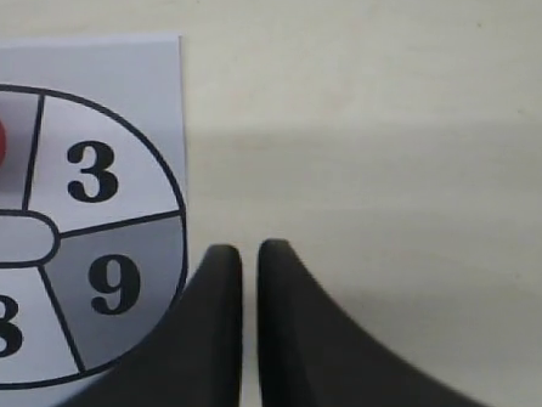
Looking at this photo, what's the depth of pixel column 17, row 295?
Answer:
It's about 22.1 cm away.
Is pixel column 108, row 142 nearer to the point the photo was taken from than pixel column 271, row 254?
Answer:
no
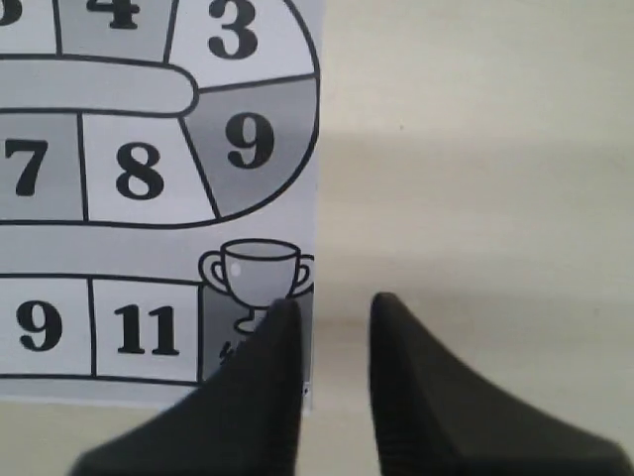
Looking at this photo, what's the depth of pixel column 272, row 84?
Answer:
It's about 19.0 cm away.
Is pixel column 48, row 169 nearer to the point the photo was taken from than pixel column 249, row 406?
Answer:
no
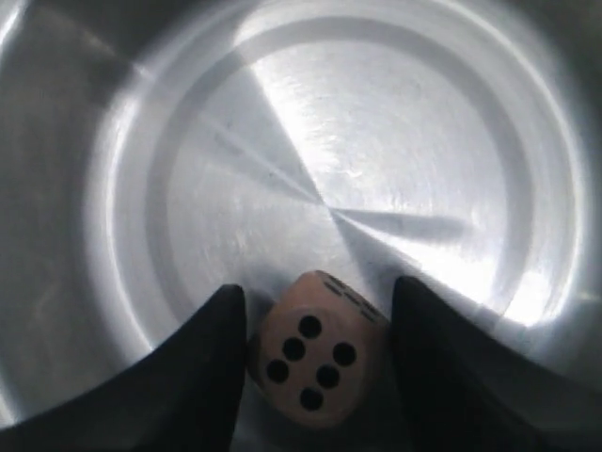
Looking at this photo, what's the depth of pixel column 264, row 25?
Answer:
It's about 14.5 cm away.
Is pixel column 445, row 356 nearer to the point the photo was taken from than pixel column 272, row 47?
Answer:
yes
